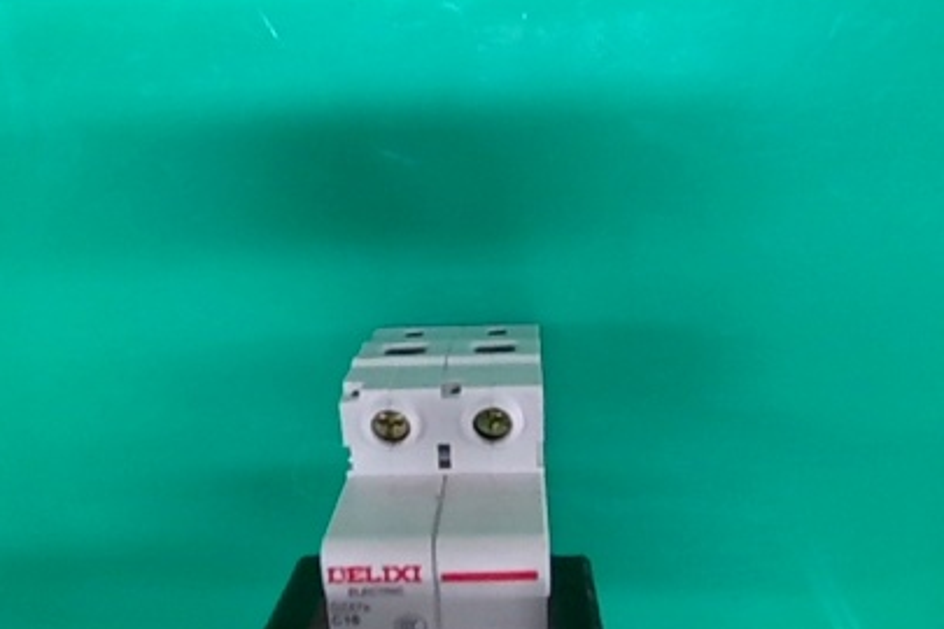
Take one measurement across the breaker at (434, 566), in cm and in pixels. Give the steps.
True size: about 3.5 cm
Edges: (322, 568), (548, 565)
Size in pixels = sqrt((548 - 322)^2 + (568 - 565)^2) = 226 px
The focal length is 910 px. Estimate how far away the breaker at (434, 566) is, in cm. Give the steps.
Distance from the camera = focal length * true size / size in pixels = 910 * 3.5 / 226 = 14.1 cm
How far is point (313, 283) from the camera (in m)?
0.197
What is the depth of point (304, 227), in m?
0.193
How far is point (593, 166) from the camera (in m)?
0.188
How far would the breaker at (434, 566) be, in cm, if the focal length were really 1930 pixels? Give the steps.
Distance from the camera = focal length * true size / size in pixels = 1930 * 3.5 / 226 = 29.9 cm
